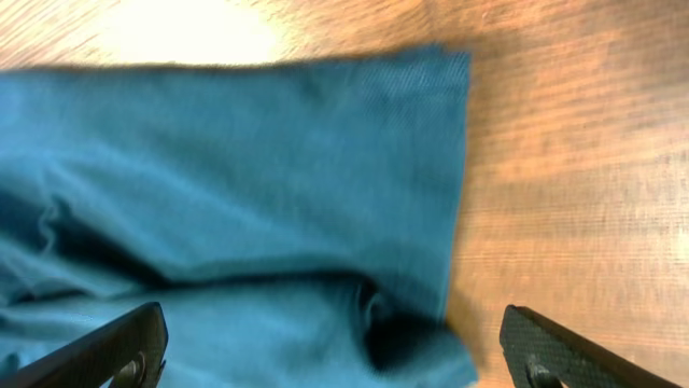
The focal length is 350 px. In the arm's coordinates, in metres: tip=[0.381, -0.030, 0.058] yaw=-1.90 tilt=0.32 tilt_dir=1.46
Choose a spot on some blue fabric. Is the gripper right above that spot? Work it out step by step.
Blue fabric: pixel (238, 194)
Spot straight below the gripper: (389, 205)
Error right in the picture: about -0.076 m
Error up in the picture: about -0.008 m, after correcting for the viewing angle (in raw pixels, the point is above the landing spot)
Picture right, in the arm's axes = (cos(yaw), sin(yaw)) = (cos(-1.90), sin(-1.90)) = (-0.323, -0.946)
Picture up, in the arm's axes = (-sin(yaw), cos(yaw)) = (0.946, -0.323)
Move = error right * picture right + error up * picture up = -0.076 * (-0.323, -0.946) + (-0.008) * (0.946, -0.323) = (0.017, 0.074) m
Target = tip + move = (0.381, -0.030) + (0.017, 0.074) = (0.398, 0.044) m
Length of the move = sqrt(0.017^2 + 0.074^2) = 0.076 m
Lined up (within 0.02 m)? 0.076 >= 0.02, so no
